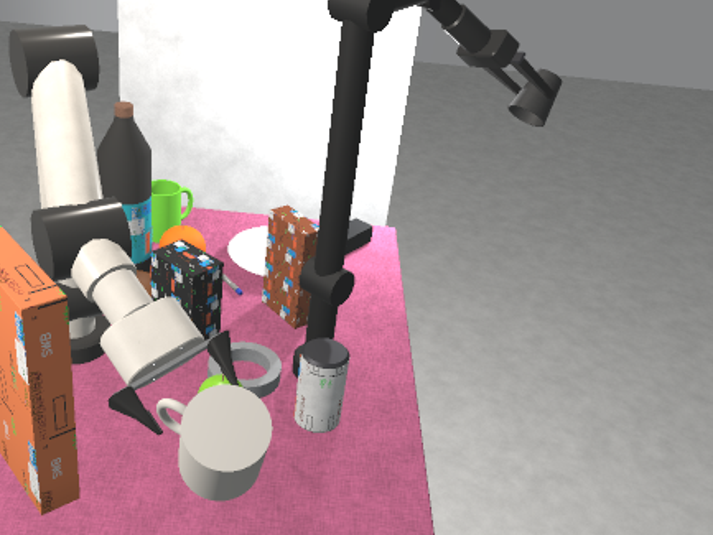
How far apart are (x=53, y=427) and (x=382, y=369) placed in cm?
54.8

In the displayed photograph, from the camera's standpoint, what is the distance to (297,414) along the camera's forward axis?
1161 millimetres

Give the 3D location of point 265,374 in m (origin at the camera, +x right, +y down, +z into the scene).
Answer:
(-0.134, 0.158, 1.219)

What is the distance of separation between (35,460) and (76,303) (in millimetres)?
303

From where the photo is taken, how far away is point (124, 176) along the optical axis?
1311mm

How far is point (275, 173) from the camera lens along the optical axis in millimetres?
1923

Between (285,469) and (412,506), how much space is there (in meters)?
0.170

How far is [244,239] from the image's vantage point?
157.2cm

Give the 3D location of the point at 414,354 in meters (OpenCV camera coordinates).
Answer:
(0.195, 0.300, 2.884)

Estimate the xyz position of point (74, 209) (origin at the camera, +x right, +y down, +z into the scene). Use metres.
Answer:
(-0.316, -0.065, 0.909)

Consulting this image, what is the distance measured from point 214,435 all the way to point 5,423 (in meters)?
0.345

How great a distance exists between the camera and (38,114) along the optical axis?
3.216 ft

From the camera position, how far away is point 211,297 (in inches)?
49.37

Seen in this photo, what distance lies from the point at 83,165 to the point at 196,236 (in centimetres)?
50.6

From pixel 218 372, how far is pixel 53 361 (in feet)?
1.179

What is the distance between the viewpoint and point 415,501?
1.079 metres

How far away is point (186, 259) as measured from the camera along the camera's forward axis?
4.057 feet

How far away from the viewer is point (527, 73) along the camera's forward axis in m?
1.403
